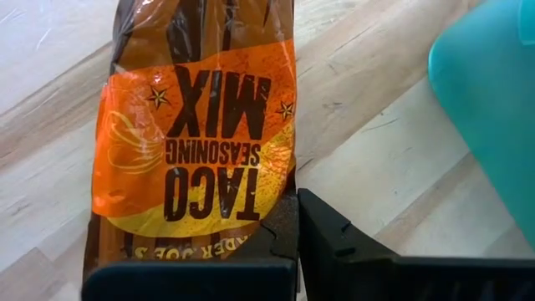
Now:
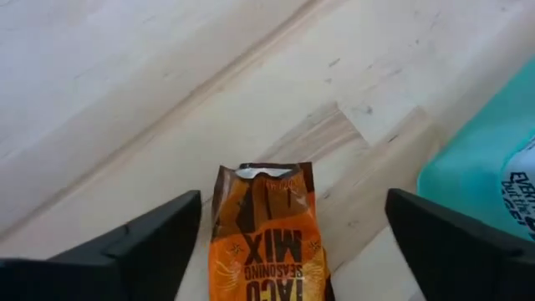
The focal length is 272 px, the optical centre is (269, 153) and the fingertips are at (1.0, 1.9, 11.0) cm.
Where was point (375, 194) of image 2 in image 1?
[367, 65]
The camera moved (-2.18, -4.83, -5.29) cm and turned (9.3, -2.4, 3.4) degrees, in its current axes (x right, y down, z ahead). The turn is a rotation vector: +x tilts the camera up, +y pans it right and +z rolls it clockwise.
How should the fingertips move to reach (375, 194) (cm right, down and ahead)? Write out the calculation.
In image 1: (367, 65)
Lens distortion: small
With the camera's turn undone = (367, 65) rotated by (-9.3, 2.4, -3.4) degrees = (372, 105)
Shift in y = 105 - 194 = -89 px
Pixels from centre = 105 - 153 = -48 px
Depth = (focal length * move down - pixels from centre * move ahead) / shift = (272 * (-4.83) - (-48) * (-5.29)) / (-89) = (-1313.76 - 253.92) / (-89) = -1567.68 / (-89) = 17.6 cm
Right of the camera = (x - centre x) * depth / focal length = (375 - 269) * 17.6 / 272 = 6.9 cm
Down from the camera = (y - centre y) * depth / focal length = (194 - 153) * 17.6 / 272 = 2.7 cm
Offset = (right, down, depth) - fingertips = (6.9, 2.7, 17.6) - (1.0, 1.9, 11.0) = (5.9, 0.8, 6.6) cm
Is that point where the fingertips would close? no
